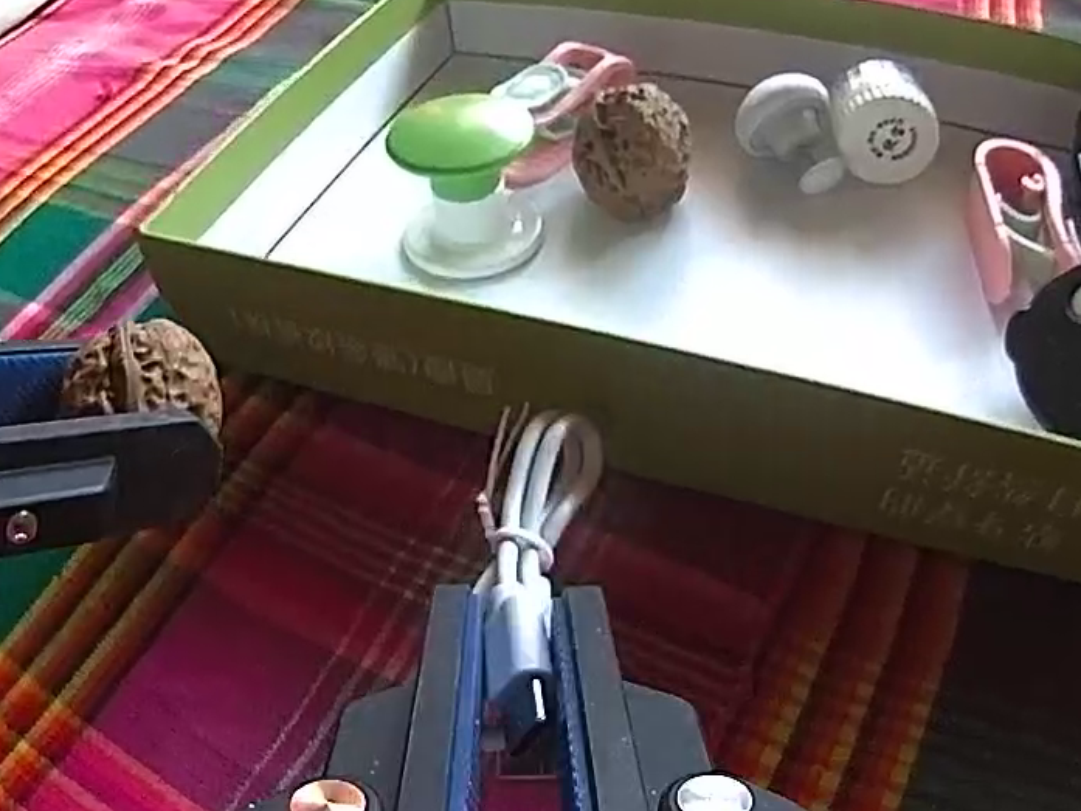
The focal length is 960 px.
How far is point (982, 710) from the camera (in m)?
0.136
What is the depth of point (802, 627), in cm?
15.2
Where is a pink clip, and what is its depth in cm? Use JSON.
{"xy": [1022, 241], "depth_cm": 19.1}
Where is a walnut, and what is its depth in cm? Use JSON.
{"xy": [635, 135], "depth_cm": 21.1}
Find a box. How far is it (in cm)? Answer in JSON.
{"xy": [773, 374], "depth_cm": 14.1}
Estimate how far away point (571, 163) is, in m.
0.226
